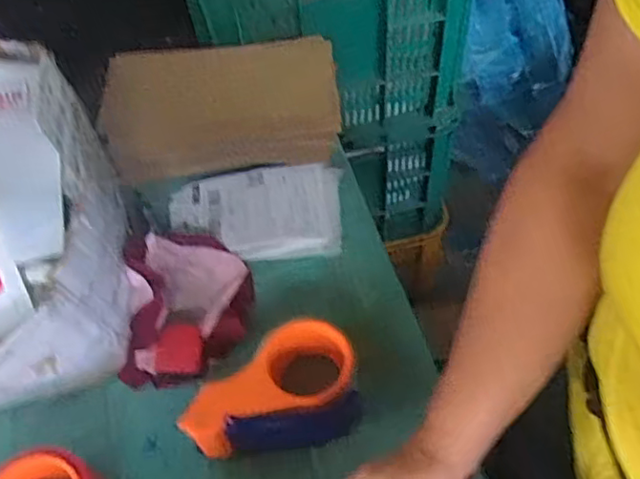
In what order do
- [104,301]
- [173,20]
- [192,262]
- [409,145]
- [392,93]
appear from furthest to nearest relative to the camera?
[409,145]
[392,93]
[173,20]
[192,262]
[104,301]

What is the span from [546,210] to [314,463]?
0.301 m

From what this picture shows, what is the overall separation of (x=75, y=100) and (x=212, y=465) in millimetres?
373

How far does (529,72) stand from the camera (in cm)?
138.6

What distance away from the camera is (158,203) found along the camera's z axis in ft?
2.298

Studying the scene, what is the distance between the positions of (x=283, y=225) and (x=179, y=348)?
0.558 ft

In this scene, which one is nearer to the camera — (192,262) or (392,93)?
(192,262)

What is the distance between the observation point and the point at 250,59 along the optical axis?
688 mm

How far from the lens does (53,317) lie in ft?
1.587

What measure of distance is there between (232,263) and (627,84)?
0.428m

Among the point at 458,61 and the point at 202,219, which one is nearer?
the point at 202,219

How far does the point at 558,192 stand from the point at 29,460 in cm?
45.1

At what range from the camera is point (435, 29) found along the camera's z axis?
0.781 m

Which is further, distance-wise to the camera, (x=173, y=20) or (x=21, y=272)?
(x=173, y=20)

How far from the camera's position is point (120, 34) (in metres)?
0.814

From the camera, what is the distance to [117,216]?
0.605 metres

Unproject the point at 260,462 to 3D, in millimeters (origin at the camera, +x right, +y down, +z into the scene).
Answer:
(-53, 197, 538)

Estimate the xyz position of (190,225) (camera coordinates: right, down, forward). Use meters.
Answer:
(-0.143, -0.015, 0.673)

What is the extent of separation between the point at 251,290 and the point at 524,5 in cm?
102.4

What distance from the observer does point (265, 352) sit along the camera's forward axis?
0.530 meters

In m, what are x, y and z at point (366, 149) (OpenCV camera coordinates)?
(0.070, -0.137, 0.929)

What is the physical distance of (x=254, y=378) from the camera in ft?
1.712

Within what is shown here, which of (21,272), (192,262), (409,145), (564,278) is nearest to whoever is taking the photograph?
(564,278)
